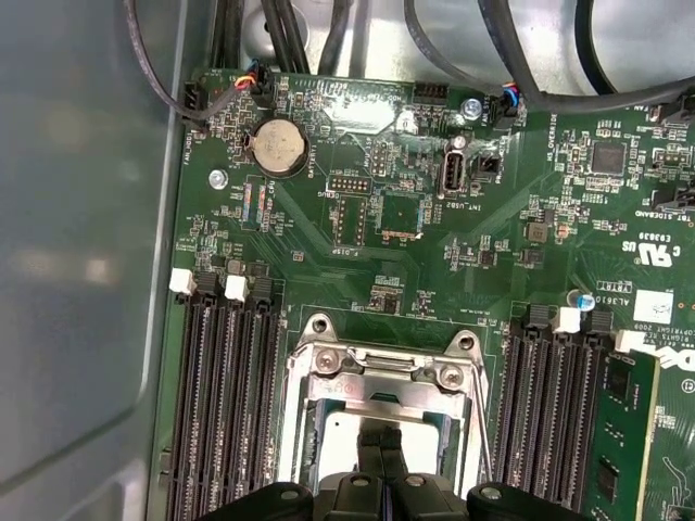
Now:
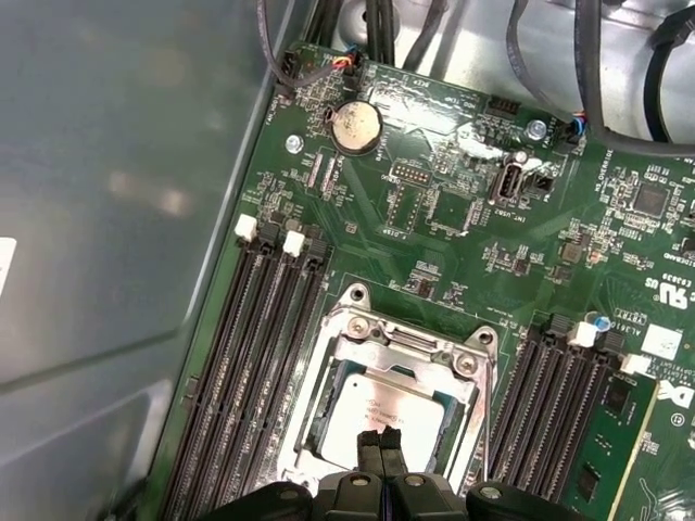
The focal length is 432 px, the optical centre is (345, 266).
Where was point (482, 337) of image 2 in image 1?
[463, 342]
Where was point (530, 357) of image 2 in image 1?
[517, 354]
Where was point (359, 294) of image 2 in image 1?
[323, 324]
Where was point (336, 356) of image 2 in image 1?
[310, 397]
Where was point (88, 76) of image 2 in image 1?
out of view
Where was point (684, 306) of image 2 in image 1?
[669, 263]
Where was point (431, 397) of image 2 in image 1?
[422, 420]
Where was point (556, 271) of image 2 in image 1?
[525, 256]
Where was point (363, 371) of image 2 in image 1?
[342, 407]
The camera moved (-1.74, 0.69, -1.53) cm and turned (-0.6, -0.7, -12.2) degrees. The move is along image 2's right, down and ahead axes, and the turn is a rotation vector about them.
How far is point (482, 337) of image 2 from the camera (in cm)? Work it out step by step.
Match in image 1: (463, 342)
Lens distortion: small
Corrected for the turn = (463, 342) rotated by (0.6, 0.7, 12.2) degrees = (450, 361)
Disparity in x = 450 − 482 = -32 px
Pixels from centre = 450 − 345 = 105 px
Depth = (focal length × move right − pixels from centre × move ahead) / disparity = (432 × (-1.74) − 105 × (-1.53)) / (-32) = (-751.68 − (-160.65)) / (-32) = -591.03 / (-32) = 18.5 cm
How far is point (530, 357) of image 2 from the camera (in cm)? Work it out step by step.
Match in image 1: (517, 354)
Lens distortion: small
Corrected for the turn = (517, 354) rotated by (0.6, 0.7, 12.2) degrees = (501, 385)
Disparity in x = 501 − 530 = -29 px
Pixels from centre = 501 − 345 = 156 px
Depth = (focal length × move right − pixels from centre × move ahead) / disparity = (432 × (-1.74) − 156 × (-1.53)) / (-29) = (-751.68 − (-238.68)) / (-29) = -513 / (-29) = 17.7 cm
